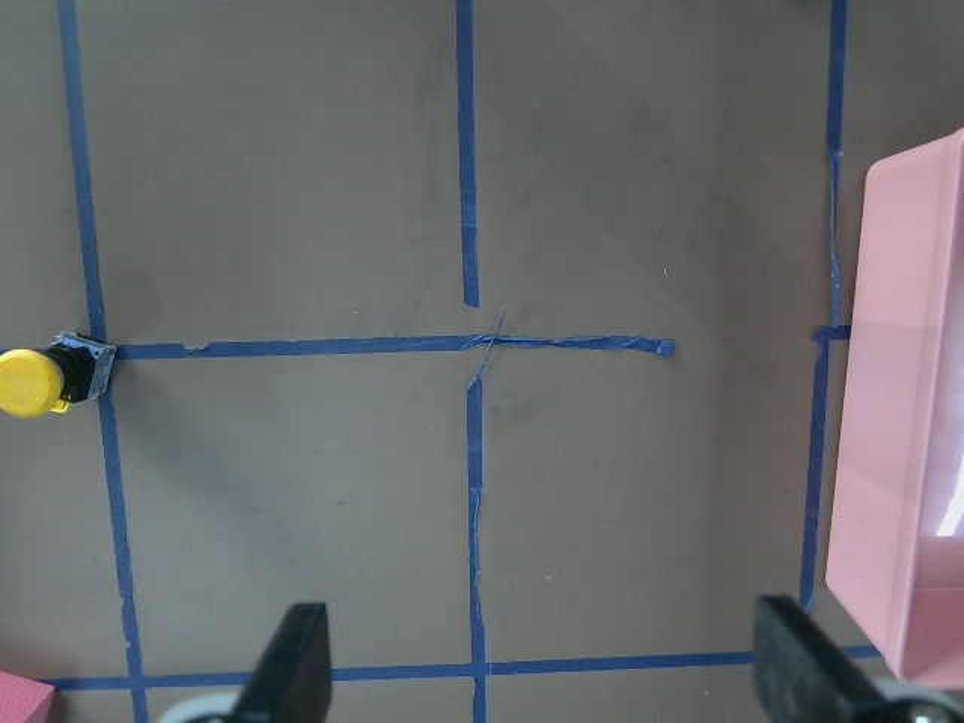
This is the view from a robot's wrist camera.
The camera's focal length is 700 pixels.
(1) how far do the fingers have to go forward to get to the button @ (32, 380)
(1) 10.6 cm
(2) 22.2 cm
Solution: (2) 22.2 cm
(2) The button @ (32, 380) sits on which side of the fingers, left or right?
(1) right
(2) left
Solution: (2) left
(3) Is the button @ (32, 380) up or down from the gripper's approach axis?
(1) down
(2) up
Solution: (2) up
